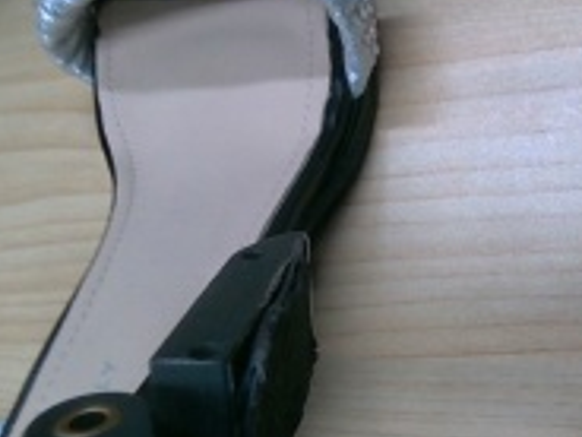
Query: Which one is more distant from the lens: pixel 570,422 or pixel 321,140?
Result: Pixel 321,140
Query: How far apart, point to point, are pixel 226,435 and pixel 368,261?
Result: 102 mm
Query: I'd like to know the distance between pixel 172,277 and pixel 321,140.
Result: 46 mm
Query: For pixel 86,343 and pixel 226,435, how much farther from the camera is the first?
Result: 83 mm
